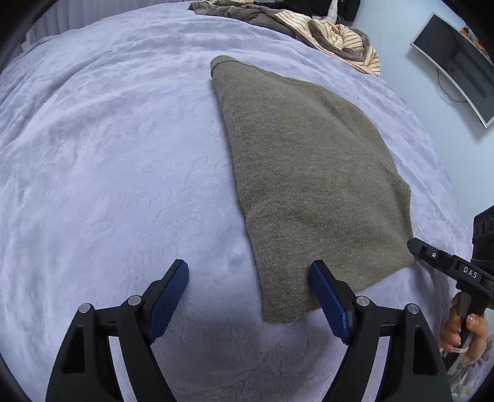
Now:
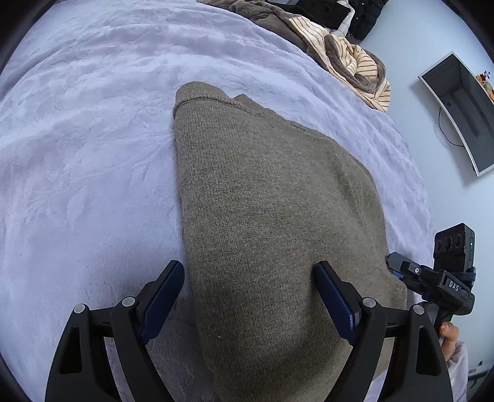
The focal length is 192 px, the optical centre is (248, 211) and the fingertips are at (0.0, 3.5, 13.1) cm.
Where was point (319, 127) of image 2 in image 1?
[308, 80]
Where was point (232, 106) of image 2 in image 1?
[247, 67]
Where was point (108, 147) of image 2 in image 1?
[164, 100]
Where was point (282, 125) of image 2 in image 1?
[281, 79]
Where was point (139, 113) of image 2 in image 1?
[182, 82]
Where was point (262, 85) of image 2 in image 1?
[261, 61]
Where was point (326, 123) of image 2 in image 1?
[314, 79]
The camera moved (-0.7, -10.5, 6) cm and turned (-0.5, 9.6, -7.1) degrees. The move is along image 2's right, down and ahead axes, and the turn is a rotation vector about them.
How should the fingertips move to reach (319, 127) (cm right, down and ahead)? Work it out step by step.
Same point in image 1: (308, 80)
Lens distortion: too large to triangulate
Depth by eye ≈ 22.3 cm
Right of the camera ≈ 9.4 cm
Down from the camera ≈ -11.1 cm
Offset = (right, down, depth) - fingertips = (9.4, -11.1, 22.3) - (0.0, 3.5, 13.1) = (9.4, -14.6, 9.2) cm
If I closed now, would that point be between the fingertips? no
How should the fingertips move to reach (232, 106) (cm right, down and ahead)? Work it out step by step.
Same point in image 1: (247, 67)
Lens distortion: too large to triangulate
Depth by eye ≈ 13.4 cm
Right of the camera ≈ -1.2 cm
Down from the camera ≈ -8.3 cm
Offset = (right, down, depth) - fingertips = (-1.2, -8.3, 13.4) - (0.0, 3.5, 13.1) = (-1.2, -11.8, 0.3) cm
If I closed now, would that point be between the fingertips? no
